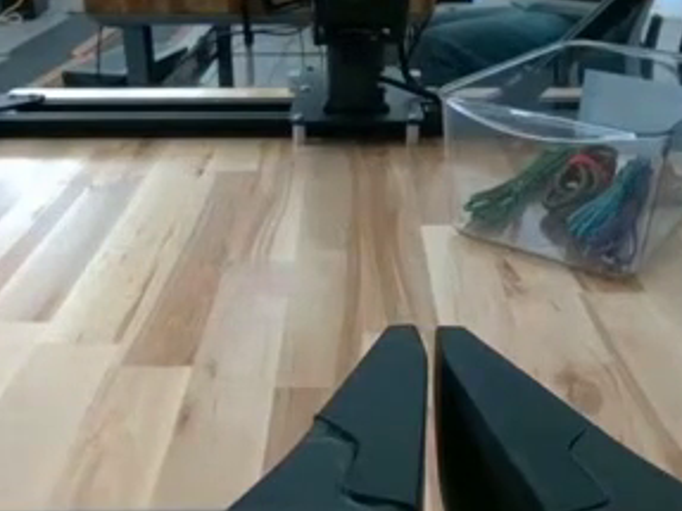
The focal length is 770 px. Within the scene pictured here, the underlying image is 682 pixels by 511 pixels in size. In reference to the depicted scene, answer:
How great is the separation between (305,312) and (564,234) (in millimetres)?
178

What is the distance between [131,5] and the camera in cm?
167.6

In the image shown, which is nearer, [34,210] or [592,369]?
[592,369]

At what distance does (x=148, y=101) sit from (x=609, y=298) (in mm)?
542

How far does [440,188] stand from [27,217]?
1.053ft

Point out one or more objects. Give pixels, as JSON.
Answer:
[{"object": "cables", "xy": [564, 196]}]

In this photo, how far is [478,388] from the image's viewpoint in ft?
0.276

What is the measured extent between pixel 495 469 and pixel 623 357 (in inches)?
14.29

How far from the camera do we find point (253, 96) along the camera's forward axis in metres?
0.828

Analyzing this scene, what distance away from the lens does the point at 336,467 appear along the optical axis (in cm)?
6.7

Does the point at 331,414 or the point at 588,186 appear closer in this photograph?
the point at 331,414

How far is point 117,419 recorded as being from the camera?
369mm

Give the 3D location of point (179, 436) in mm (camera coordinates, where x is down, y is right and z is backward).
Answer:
(82, -73, -358)

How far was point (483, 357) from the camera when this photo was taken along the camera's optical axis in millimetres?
93

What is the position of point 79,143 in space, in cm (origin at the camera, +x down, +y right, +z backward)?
(-10.7, -24.7, -73.9)

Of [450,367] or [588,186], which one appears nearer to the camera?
[450,367]

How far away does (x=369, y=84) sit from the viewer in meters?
0.727

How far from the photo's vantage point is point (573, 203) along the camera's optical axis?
48.6 cm
